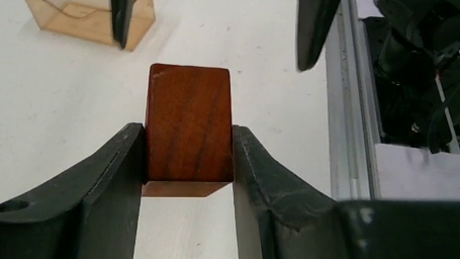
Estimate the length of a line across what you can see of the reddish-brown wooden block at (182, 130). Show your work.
Physical span ≈ 3.0 cm
Opposite edges: (146, 130), (232, 130)
Span in pixels = 232 - 146 = 86 px
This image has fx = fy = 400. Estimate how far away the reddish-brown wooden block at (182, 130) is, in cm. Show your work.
Depth = focal length × physical span / span in pixels = 400 × 3.0 / 86 = 14.0 cm
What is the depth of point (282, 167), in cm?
10.0
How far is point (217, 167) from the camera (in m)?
0.135
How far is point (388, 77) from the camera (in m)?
0.460
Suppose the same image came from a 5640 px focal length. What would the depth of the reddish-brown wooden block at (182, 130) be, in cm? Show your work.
Depth = focal length × physical span / span in pixels = 5640 × 3.0 / 86 = 196.7 cm
